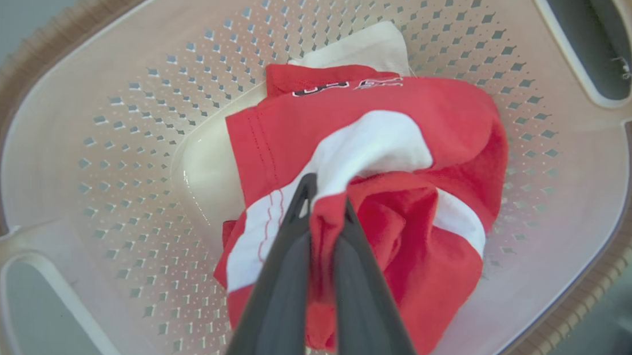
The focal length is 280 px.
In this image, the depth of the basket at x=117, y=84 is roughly 13.8 cm.
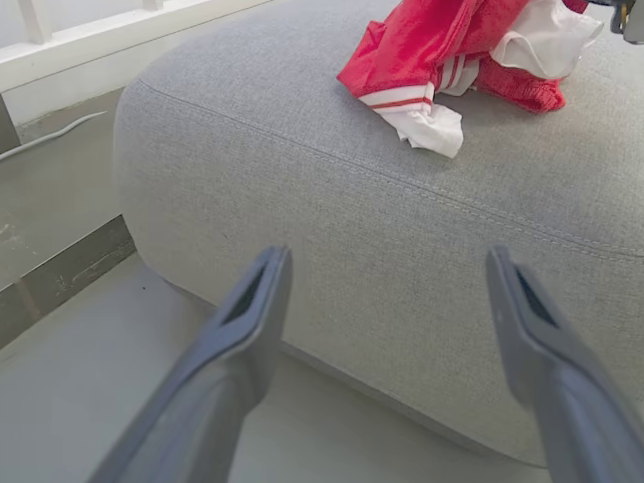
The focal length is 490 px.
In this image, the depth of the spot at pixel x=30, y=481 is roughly 49.1 cm.
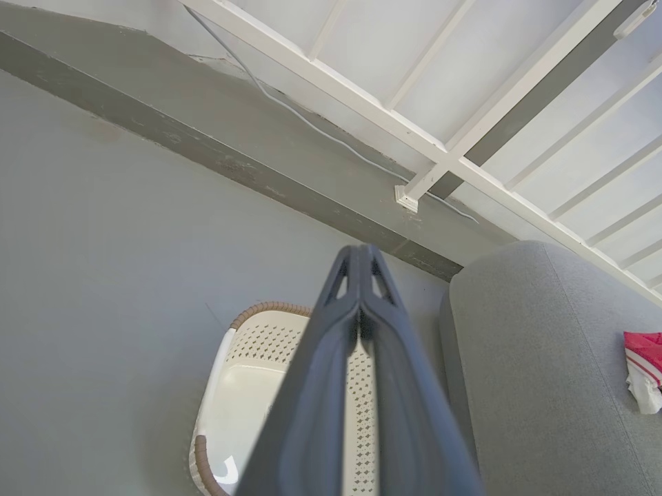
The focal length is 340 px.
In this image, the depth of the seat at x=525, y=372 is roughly 49.6 cm.
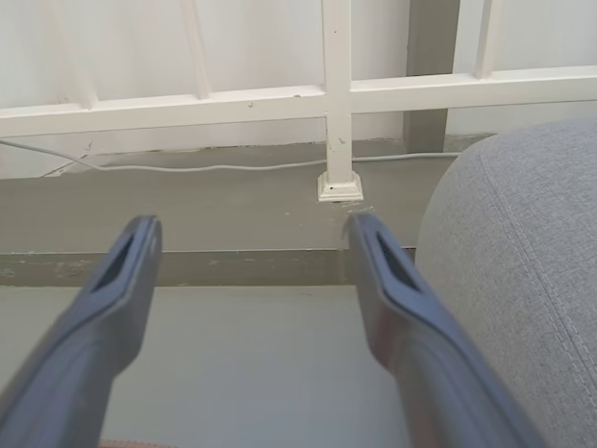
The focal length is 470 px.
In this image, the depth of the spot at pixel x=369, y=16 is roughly 84.9 cm.
